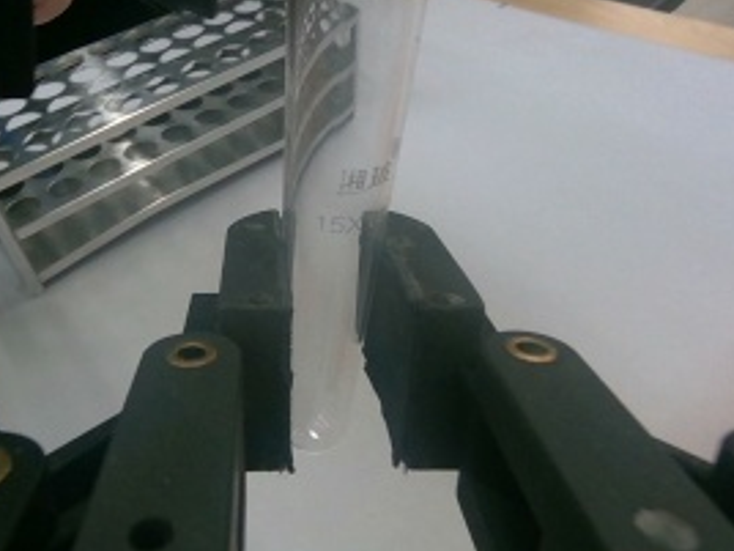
1. Camera distance of point (431, 486)?
22.8 cm or so.
2. What is the distance between the camera and point (417, 163)?
About 37.1 cm from the camera.
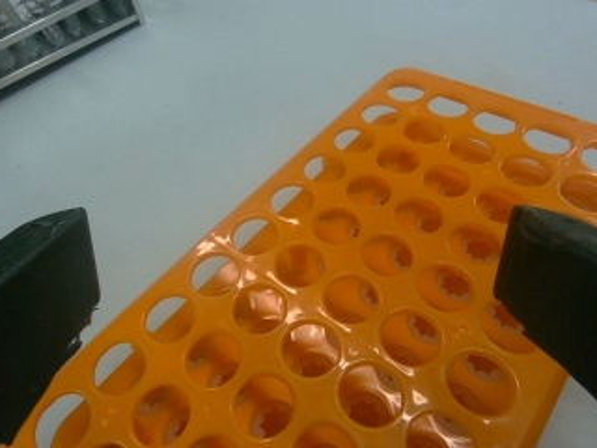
3. Camera distance of point (159, 58)?
34.3 cm or so.
4. What is the distance between the camera and point (12, 279)?
About 5.9 cm from the camera.
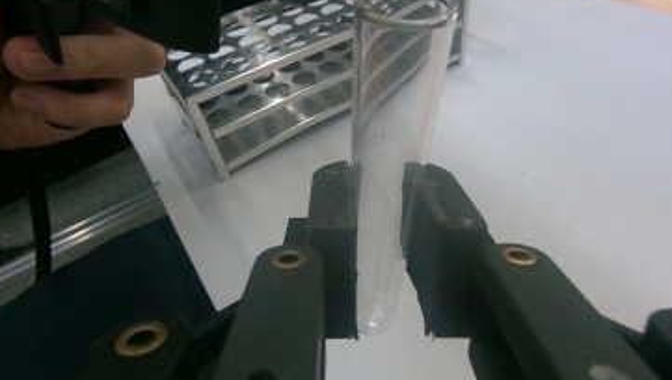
5. Camera distance of point (166, 172)?
32.0 cm or so.
6. What is the distance between the camera and point (311, 69)?
About 31.1 cm from the camera.
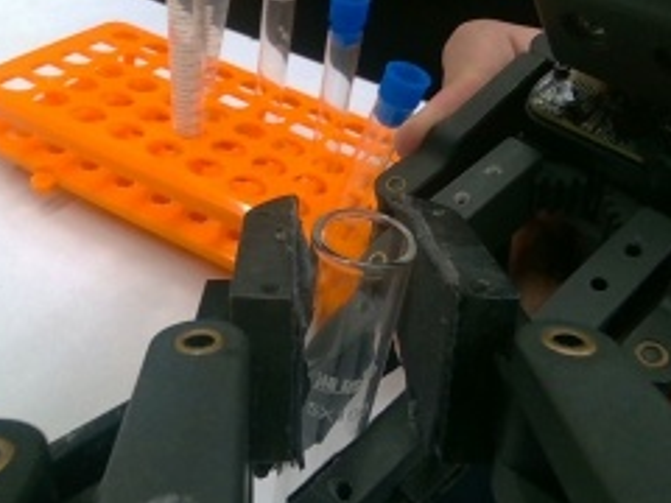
7. Camera distance of point (40, 174)?
29.2 cm or so.
8. What is the distance between the camera and point (1, 331)?
About 24.0 cm from the camera.
